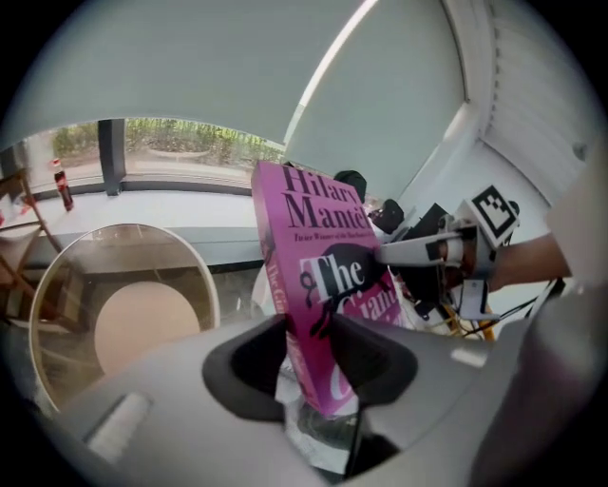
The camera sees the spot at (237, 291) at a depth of 80 centimeters.
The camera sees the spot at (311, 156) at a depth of 77 centimeters.
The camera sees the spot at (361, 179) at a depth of 96 centimeters.
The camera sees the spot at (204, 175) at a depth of 67 centimeters.
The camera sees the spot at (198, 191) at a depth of 65 centimeters.
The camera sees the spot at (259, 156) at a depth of 76 centimeters.
